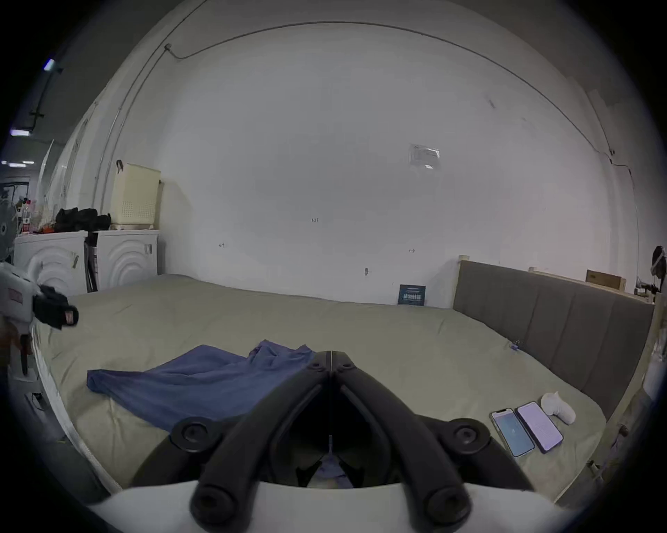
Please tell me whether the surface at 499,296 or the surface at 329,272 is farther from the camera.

surface at 329,272

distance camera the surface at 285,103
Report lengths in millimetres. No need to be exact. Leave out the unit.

1054

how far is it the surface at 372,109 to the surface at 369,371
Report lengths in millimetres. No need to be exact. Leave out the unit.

1474

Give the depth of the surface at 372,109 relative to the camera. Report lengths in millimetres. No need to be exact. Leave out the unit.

1049

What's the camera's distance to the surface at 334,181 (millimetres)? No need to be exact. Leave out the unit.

1123

